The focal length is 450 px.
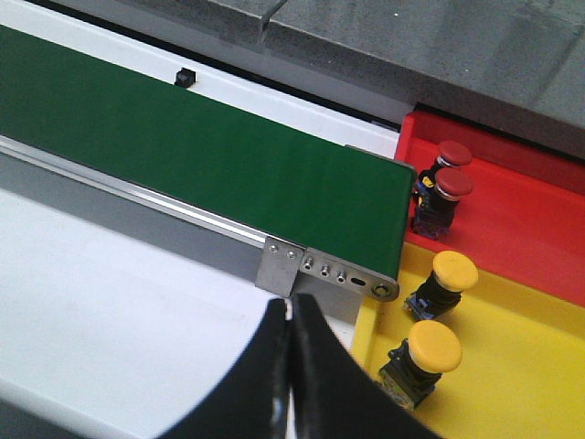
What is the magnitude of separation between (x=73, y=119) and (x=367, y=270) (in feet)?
0.97

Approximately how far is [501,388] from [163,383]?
10.85 inches

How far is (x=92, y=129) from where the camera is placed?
410mm

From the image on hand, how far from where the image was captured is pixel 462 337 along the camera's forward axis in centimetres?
40.8

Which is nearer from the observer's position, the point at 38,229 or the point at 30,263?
the point at 30,263

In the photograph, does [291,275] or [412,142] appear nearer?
[291,275]

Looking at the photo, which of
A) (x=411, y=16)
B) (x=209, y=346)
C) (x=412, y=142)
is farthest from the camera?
(x=411, y=16)

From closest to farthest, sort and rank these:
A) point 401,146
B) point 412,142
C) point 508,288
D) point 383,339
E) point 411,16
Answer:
point 383,339 → point 508,288 → point 401,146 → point 412,142 → point 411,16

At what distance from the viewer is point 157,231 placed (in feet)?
1.41

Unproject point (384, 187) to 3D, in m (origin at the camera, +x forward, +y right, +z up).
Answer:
(0.429, 0.090, 0.020)

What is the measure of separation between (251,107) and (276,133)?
17.1 cm

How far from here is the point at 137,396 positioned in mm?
326

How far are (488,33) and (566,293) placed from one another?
450mm

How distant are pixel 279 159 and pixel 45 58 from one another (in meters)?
0.27

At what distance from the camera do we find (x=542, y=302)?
42.8 centimetres

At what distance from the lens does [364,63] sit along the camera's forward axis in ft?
1.90

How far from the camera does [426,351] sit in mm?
306

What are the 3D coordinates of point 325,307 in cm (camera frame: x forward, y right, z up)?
(40.8, 3.3, -8.9)

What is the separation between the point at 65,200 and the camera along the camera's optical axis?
43.8cm

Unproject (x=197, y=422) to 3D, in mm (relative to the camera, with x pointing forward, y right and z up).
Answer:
(64, -13, -30)

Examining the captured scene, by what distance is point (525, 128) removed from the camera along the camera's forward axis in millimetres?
565

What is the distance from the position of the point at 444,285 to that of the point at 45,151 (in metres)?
0.35

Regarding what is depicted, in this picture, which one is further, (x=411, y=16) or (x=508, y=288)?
(x=411, y=16)
